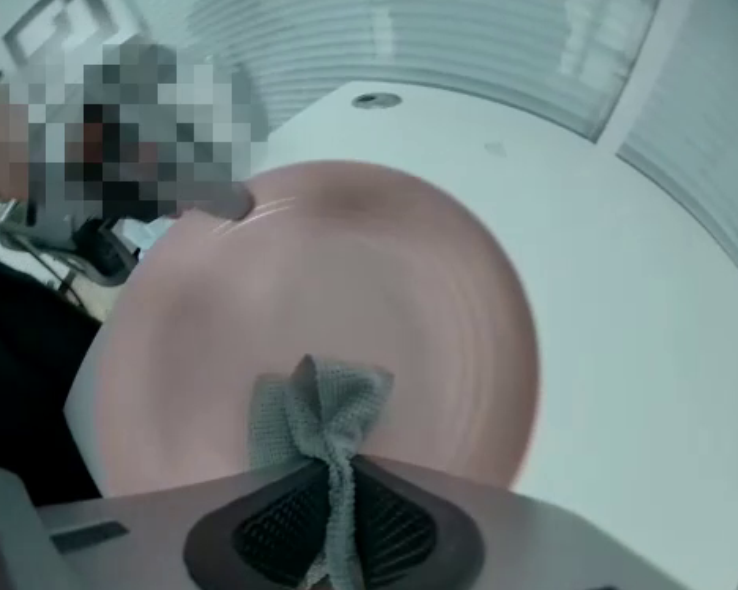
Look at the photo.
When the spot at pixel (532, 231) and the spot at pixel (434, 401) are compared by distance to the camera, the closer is the spot at pixel (434, 401).
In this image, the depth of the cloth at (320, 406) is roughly 98 mm.
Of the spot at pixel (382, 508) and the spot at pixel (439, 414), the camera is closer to the spot at pixel (382, 508).
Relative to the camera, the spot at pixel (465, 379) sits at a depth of 111 mm.
